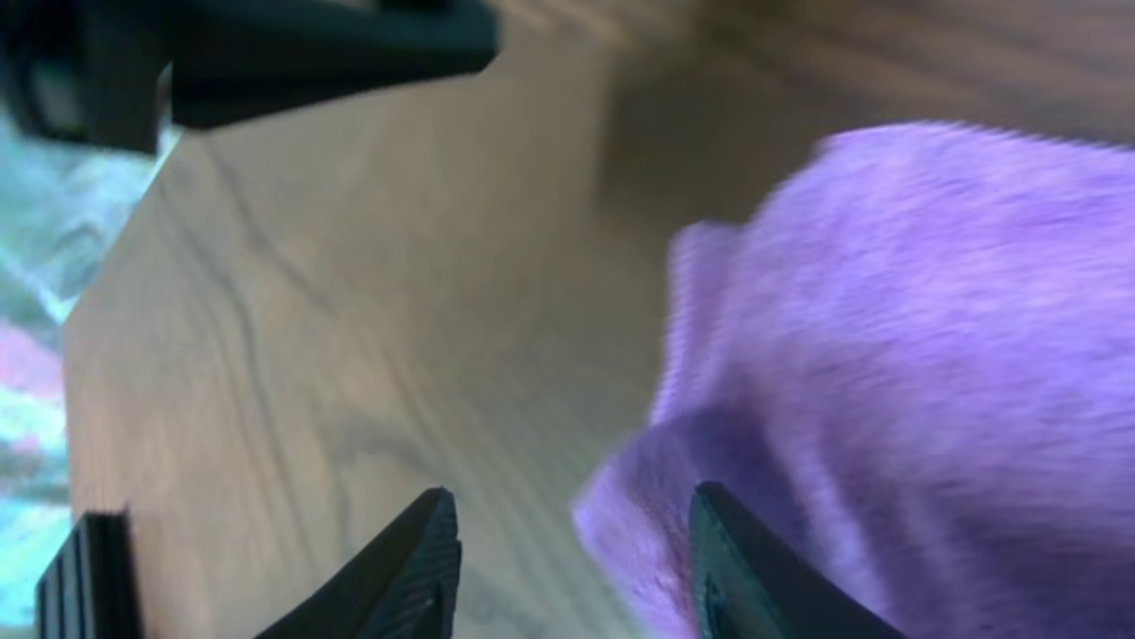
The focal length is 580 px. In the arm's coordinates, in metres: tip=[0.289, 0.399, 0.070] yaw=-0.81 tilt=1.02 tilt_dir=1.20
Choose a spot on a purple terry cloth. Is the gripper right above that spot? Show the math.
Purple terry cloth: at (896, 389)
Spot straight below the gripper: (728, 554)
Error right in the picture: about 0.050 m
Error up in the picture: about 0.025 m
Picture right, in the arm's axes = (cos(yaw), sin(yaw)) = (cos(-0.81), sin(-0.81)) = (0.689, -0.724)
Picture up, in the arm's axes = (-sin(yaw), cos(yaw)) = (0.724, 0.689)
Move = error right * picture right + error up * picture up = 0.050 * (0.689, -0.724) + 0.025 * (0.724, 0.689) = (0.053, -0.019) m
New position = tip + move = (0.289, 0.399) + (0.053, -0.019) = (0.342, 0.380) m
Length of the move = sqrt(0.053^2 + (-0.019)^2) = 0.056 m
Lined up (within 0.02 m)? 0.056 >= 0.02, so no
